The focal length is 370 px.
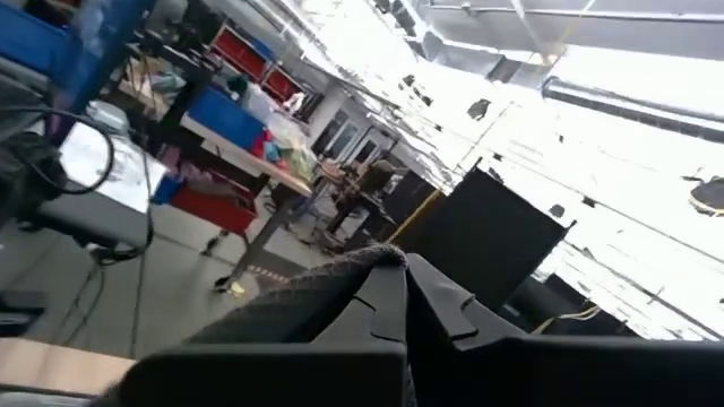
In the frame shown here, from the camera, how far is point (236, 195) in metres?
2.885

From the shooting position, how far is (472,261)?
173.2 centimetres

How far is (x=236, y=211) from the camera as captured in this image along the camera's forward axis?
2901 mm

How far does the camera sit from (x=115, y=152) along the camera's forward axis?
102.9 cm

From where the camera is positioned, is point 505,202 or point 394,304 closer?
point 394,304

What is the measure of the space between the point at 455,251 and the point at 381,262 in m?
1.734

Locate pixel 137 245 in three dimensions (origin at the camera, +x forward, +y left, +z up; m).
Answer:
(0.843, 0.530, -0.096)

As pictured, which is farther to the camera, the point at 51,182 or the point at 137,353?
the point at 137,353

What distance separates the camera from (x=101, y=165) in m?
0.935

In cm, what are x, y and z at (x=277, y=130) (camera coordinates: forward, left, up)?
(267.4, 64.2, 54.2)

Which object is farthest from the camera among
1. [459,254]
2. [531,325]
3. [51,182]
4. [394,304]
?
[531,325]

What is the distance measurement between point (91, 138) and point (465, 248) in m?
1.493

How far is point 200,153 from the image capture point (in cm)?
265.8

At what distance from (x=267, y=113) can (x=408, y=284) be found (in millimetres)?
2667

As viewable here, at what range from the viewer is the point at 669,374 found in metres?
0.035

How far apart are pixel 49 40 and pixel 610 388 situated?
2652 mm

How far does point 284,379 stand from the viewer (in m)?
0.034

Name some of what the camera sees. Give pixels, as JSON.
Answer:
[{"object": "dark grey towel", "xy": [338, 277]}]
